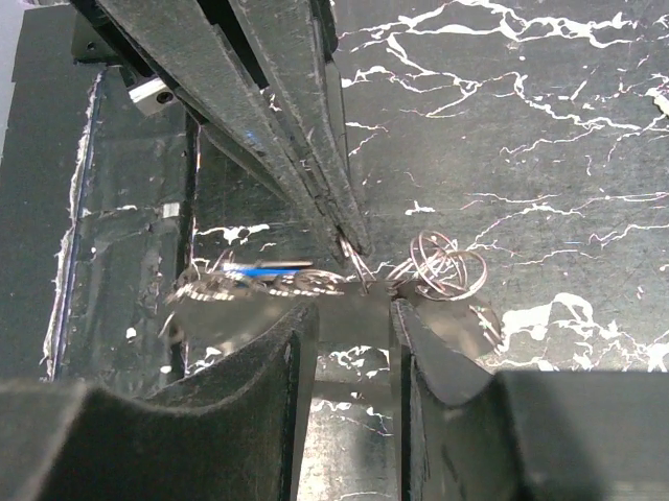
Input: Work out how far left or right the blue key at <246, 271> is from the claw. A rough figure will do.
Output: Left by 63 mm.
Input: Forward gap along the gripper's pointing direction between gripper tips and the blue key at <246, 271>? A rough figure will do.
Output: 73 mm.
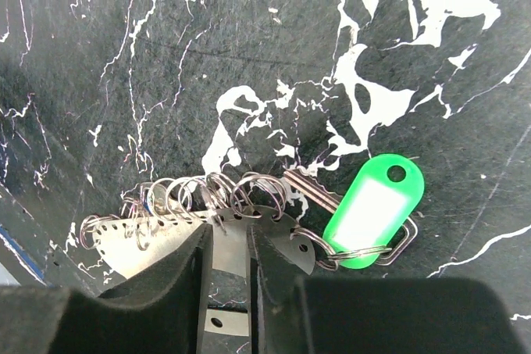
Input: Work out how far left or right the green key at <372, 211> is from the claw. A rough figure will do.
Output: Right by 53 mm.
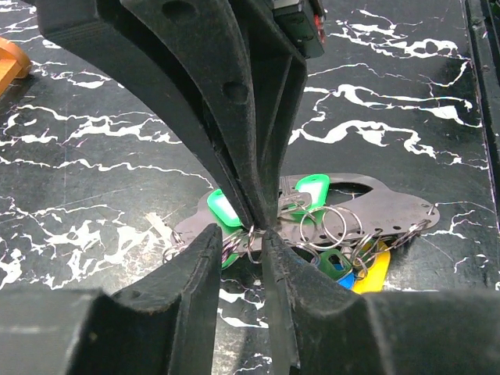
Input: Work out how far left or right the keys at <312, 187> is from the claw. A rough figure will do.
Output: Right by 43 mm.
